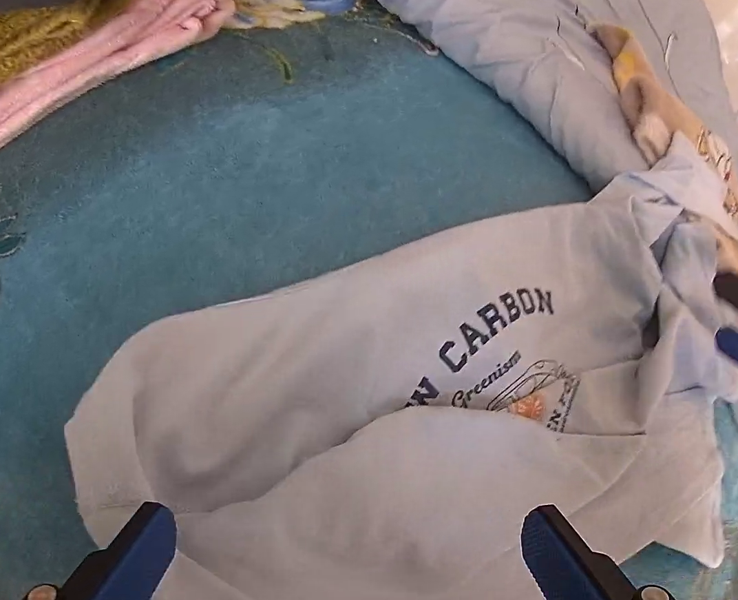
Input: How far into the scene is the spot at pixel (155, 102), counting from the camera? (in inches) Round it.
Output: 9 in
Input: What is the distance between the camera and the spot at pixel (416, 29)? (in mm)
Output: 365 mm
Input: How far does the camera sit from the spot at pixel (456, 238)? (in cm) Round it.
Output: 22 cm
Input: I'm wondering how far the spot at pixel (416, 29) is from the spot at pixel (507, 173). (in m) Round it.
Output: 0.20 m
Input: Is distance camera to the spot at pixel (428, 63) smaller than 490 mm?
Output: yes
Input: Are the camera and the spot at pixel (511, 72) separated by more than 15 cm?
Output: yes
